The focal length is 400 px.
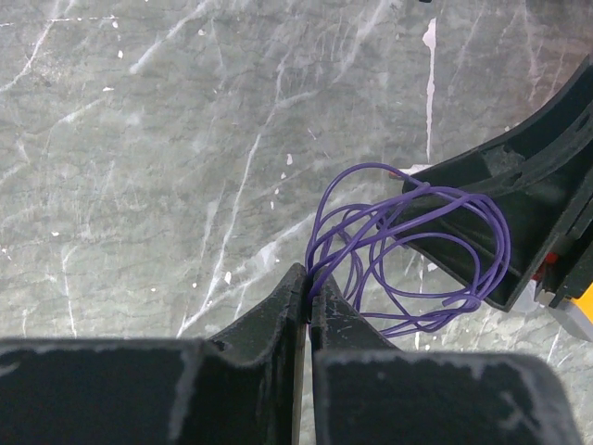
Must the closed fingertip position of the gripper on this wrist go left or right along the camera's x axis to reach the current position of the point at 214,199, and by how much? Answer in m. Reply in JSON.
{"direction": "left", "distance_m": 0.055}

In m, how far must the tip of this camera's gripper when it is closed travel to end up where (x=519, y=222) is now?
0.10

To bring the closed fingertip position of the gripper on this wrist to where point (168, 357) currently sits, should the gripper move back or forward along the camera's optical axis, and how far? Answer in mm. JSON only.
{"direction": "back", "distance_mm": 115}

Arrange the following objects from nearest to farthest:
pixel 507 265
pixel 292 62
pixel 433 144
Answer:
1. pixel 507 265
2. pixel 292 62
3. pixel 433 144

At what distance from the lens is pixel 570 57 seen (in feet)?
1.01

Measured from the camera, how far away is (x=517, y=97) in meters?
0.30

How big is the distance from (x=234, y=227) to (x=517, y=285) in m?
0.16

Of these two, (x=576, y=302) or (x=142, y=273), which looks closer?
(x=142, y=273)

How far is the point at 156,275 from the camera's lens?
9.47 inches

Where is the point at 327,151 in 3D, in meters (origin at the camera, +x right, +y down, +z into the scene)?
(0.021, -0.046, 0.262)

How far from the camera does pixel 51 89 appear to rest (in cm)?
22.3

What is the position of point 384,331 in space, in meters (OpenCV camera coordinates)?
(0.061, 0.075, 0.271)

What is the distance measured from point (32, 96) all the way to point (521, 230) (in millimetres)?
253

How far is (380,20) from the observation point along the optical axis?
266 mm

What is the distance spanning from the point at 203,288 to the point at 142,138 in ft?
0.31

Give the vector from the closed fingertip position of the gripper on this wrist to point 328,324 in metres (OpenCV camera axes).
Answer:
(0.001, 0.004, -0.061)

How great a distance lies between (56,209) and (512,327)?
0.33 metres

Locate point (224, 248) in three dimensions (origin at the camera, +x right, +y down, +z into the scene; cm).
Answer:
(-4.3, 1.6, 24.9)

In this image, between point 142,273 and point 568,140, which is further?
point 142,273

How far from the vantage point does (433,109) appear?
0.914 feet

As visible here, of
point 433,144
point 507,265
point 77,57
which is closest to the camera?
point 507,265

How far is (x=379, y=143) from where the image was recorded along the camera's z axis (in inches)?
10.63

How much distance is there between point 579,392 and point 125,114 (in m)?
0.41

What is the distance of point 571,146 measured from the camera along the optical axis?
0.443 ft

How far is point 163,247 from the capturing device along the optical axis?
241 mm

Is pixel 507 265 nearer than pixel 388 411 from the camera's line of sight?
No

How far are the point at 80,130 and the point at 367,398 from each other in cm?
24.0
